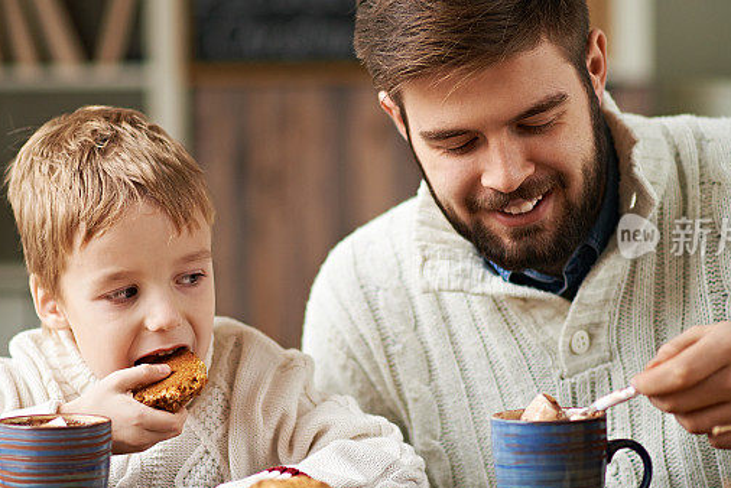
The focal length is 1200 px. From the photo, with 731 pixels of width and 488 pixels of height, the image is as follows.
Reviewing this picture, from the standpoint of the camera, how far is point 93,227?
121cm

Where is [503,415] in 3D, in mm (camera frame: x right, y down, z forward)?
(119, 147, 1034)

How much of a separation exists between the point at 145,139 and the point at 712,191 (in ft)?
2.51

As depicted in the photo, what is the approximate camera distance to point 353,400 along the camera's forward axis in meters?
1.35

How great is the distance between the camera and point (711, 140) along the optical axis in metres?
1.64

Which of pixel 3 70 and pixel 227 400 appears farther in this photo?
pixel 3 70

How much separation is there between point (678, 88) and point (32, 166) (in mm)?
2726

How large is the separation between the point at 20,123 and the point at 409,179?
123 centimetres

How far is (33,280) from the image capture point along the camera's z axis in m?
1.30

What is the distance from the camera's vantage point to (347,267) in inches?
66.3

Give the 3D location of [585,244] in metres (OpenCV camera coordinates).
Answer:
(0.28, 0.00, 1.52)

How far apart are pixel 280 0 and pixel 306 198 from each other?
556mm

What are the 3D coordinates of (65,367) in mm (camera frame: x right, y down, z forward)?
(-324, 134, 1296)

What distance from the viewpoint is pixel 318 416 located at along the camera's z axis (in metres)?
1.28

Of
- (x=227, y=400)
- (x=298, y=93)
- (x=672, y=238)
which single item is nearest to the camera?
(x=227, y=400)

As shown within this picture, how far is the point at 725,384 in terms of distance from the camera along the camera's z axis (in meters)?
1.08

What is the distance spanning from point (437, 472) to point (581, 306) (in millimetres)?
289

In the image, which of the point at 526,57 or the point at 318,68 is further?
the point at 318,68

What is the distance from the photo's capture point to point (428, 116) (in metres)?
1.39

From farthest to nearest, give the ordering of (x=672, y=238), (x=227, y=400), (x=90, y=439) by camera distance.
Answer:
(x=672, y=238) > (x=227, y=400) > (x=90, y=439)

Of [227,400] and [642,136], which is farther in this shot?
[642,136]

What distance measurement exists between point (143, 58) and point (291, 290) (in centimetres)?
83

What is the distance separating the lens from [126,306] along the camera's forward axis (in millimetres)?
1210
